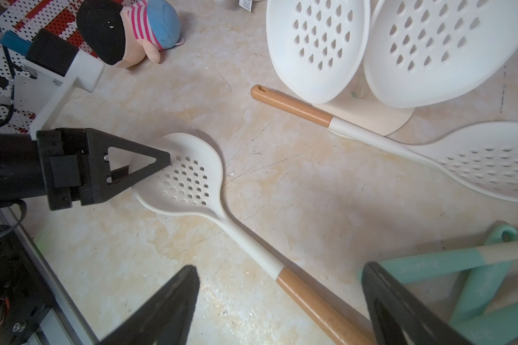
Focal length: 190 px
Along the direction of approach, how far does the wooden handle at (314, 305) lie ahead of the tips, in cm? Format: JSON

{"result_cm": 5.4}

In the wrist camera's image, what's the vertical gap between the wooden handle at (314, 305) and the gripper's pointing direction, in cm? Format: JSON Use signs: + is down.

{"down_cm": 11.0}

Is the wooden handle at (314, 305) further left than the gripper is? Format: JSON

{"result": false}

